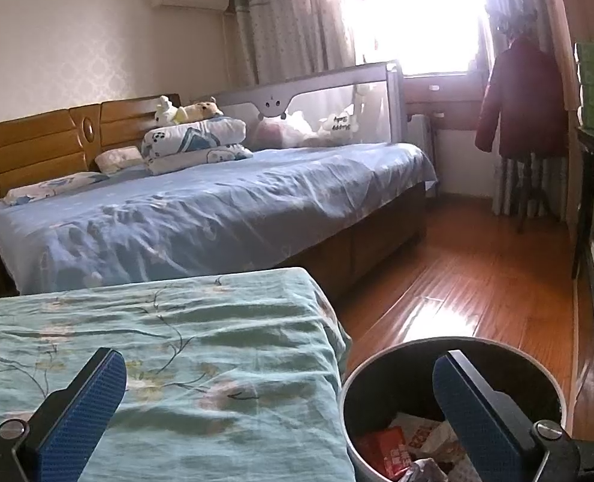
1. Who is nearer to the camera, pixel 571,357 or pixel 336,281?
pixel 571,357
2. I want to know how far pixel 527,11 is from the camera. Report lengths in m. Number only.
1.62
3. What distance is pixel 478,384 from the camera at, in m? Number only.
0.08
